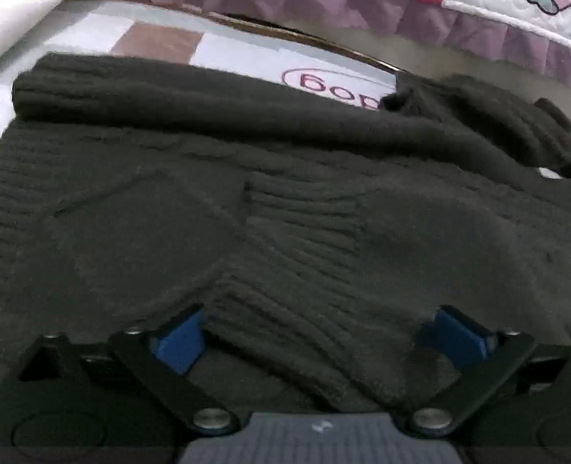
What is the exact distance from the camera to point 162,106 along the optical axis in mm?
212

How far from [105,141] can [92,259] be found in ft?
0.260

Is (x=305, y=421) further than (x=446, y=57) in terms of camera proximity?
No

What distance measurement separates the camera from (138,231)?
0.621ft

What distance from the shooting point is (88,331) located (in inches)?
5.99

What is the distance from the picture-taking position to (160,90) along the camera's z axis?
0.697 ft

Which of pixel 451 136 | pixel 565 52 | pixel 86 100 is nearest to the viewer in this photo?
pixel 86 100

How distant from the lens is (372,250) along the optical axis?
0.192 metres

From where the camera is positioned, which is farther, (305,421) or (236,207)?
(236,207)

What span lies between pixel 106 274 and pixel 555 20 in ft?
1.578

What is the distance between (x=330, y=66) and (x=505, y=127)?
7.59 inches

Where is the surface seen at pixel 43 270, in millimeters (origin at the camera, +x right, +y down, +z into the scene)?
(-126, 21, 165)

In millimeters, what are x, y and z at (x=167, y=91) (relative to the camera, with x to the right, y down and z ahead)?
(-75, -86, 214)

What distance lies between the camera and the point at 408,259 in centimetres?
19.1

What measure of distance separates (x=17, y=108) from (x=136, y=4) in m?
0.229

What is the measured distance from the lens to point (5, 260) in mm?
159

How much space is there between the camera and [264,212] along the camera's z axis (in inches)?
7.95

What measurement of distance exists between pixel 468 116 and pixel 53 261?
0.327 meters

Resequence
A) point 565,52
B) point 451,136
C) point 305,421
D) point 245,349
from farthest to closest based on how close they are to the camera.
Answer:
point 565,52 > point 451,136 > point 245,349 > point 305,421

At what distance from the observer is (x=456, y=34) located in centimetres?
33.4

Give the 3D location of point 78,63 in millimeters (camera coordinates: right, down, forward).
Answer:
(-144, -112, 210)

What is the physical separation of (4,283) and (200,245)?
0.365ft

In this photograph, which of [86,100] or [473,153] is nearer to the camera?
[86,100]
